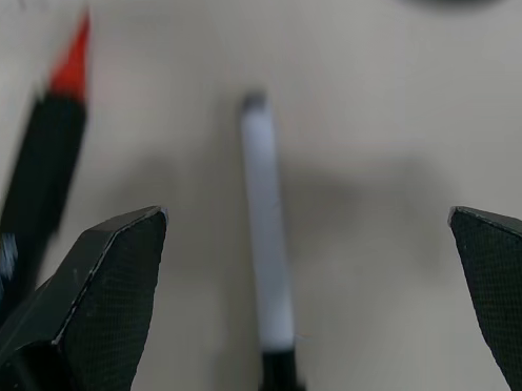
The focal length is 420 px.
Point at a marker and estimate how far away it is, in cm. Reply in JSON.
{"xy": [35, 200], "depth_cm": 12.1}
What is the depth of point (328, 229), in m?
0.118
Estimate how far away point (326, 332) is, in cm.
11.0
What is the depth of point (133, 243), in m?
0.080
